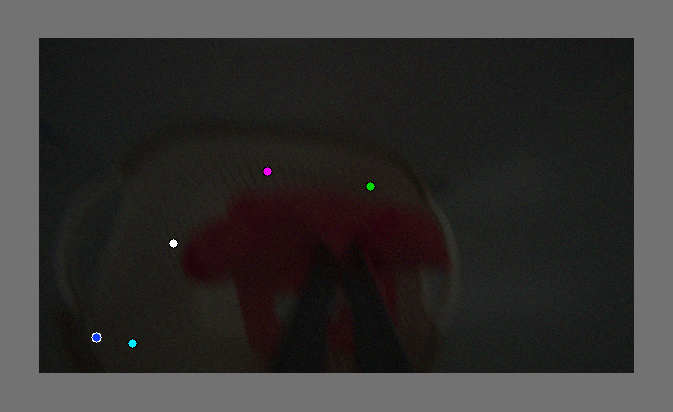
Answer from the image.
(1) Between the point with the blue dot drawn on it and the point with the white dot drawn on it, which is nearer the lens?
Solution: point with the blue dot drawn on it
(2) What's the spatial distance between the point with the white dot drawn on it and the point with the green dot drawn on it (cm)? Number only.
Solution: 21.0
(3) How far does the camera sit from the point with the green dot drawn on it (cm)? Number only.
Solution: 19.3
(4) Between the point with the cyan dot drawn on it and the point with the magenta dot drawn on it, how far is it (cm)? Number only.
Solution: 18.8
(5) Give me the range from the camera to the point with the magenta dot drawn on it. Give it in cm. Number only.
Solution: 22.2
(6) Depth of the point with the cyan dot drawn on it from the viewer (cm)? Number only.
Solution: 18.3
